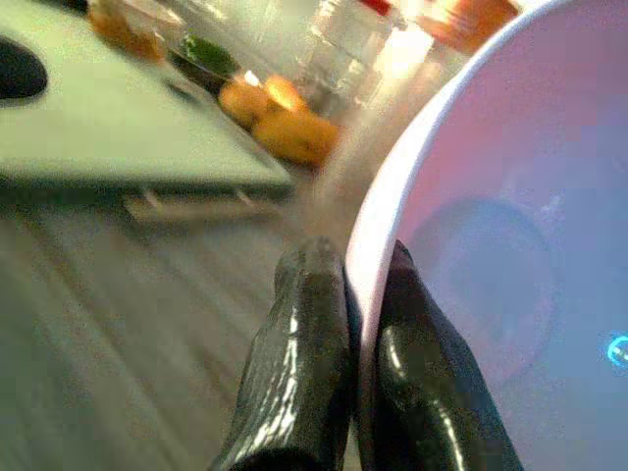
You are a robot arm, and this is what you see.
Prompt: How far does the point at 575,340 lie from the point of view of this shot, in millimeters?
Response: 144 mm

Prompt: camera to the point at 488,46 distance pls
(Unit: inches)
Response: 3 in

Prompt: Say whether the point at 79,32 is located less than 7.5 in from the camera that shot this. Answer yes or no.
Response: no

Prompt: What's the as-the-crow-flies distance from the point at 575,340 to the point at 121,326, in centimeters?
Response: 20 cm

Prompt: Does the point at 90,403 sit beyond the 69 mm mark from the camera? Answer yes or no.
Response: yes

